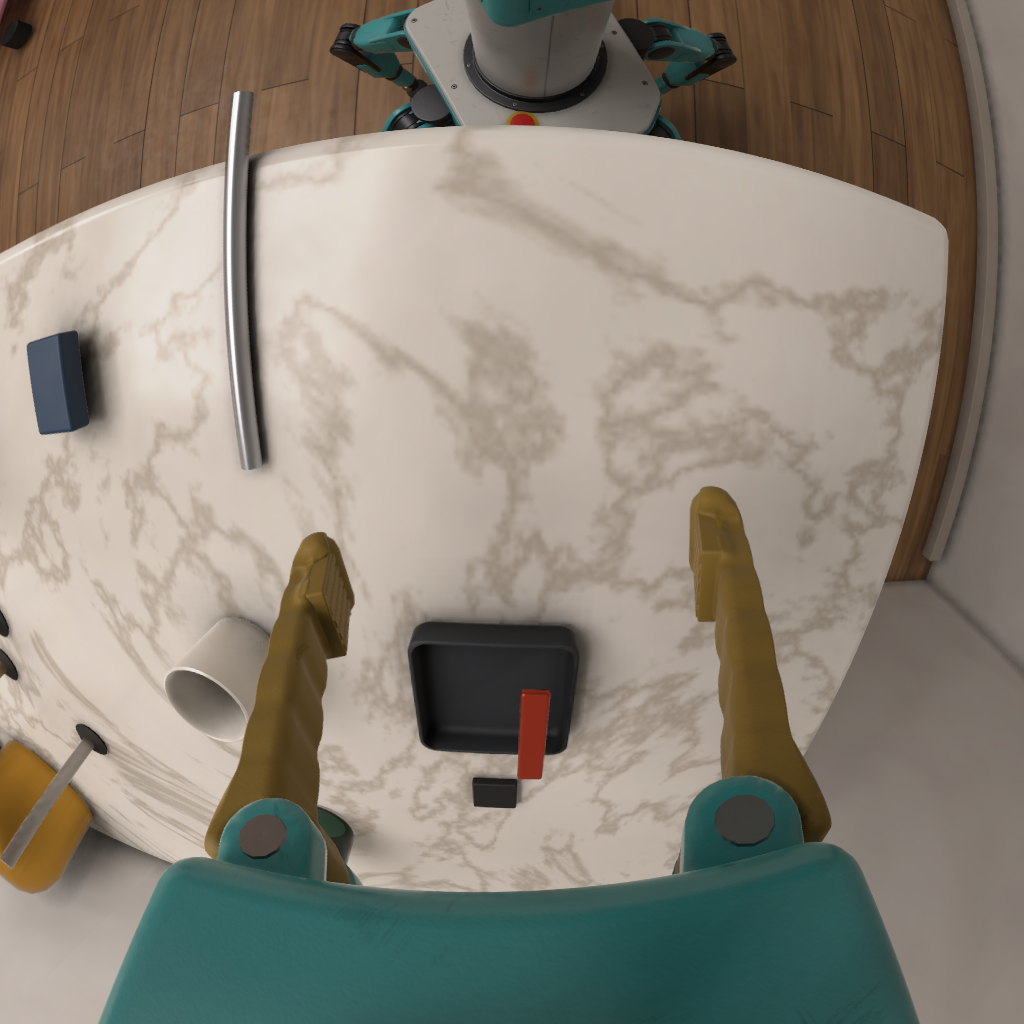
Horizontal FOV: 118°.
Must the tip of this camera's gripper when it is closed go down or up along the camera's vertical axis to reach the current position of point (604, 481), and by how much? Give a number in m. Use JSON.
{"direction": "up", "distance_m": 0.029}

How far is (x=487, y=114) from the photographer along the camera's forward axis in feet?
1.78

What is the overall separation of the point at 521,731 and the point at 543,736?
0.041 ft

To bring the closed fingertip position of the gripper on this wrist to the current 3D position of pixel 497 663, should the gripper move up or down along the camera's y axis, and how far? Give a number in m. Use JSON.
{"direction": "down", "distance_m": 0.077}

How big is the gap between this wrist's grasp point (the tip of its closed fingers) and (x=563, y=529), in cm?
8.4

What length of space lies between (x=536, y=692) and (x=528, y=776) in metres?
0.07

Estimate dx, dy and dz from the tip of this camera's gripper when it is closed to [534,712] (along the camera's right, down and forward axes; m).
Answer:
(0.011, 0.090, 0.066)

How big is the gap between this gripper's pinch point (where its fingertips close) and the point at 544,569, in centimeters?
9.2

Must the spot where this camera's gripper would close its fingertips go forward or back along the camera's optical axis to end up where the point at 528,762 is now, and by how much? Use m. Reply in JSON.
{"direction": "forward", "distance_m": 0.083}

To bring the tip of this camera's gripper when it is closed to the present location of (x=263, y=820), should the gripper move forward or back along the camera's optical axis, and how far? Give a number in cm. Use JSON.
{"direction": "back", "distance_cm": 11.1}

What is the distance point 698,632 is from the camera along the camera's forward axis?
11.08 inches

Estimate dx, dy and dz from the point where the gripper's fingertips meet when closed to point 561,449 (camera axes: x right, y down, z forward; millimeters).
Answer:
(23, -44, 62)

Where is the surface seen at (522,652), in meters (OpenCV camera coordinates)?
(0.006, 0.082, 0.283)

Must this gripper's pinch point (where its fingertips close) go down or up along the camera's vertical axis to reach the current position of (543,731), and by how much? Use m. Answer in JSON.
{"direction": "down", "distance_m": 0.104}

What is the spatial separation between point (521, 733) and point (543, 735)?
0.039 ft

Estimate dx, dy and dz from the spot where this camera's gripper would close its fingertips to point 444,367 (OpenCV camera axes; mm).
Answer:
(-32, -81, 48)

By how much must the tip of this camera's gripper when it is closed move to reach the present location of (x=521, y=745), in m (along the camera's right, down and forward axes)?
(0.005, 0.115, 0.077)

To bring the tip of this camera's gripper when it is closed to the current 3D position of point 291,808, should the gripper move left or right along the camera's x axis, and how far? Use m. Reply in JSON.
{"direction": "left", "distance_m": 0.038}

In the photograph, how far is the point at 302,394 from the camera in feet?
0.75

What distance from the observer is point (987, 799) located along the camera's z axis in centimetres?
52.6
